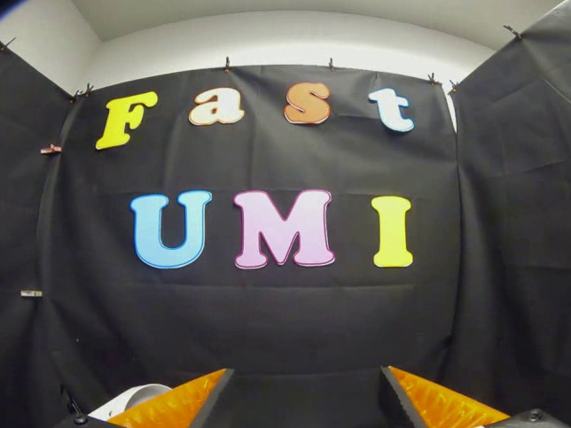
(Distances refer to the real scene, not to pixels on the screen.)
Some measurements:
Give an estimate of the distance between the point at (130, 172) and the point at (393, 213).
Approximately 43.9 inches.

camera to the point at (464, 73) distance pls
Approximately 54.1 inches.

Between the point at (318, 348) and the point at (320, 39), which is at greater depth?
The point at (320, 39), I'd say.

